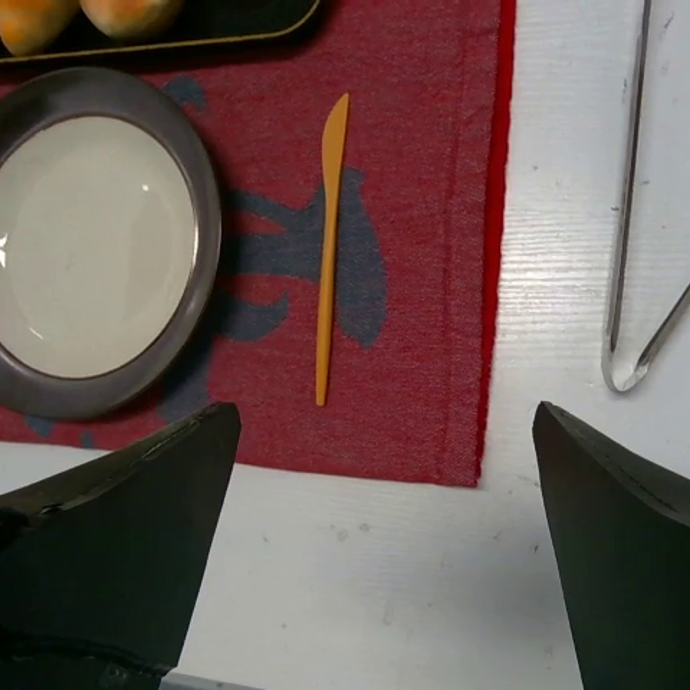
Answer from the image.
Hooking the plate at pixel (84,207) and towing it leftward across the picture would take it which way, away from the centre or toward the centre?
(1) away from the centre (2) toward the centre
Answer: (1)
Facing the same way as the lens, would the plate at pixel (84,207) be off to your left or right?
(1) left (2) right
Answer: (1)
